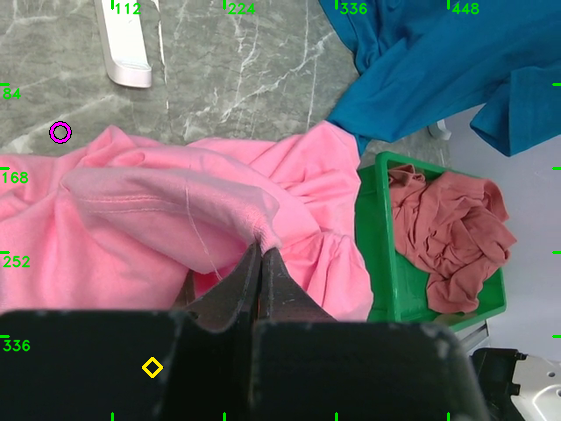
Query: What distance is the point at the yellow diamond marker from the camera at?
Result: 0.031 meters
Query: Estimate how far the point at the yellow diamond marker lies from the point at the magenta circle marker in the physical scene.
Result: 0.284 meters
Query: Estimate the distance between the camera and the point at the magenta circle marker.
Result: 0.258 meters
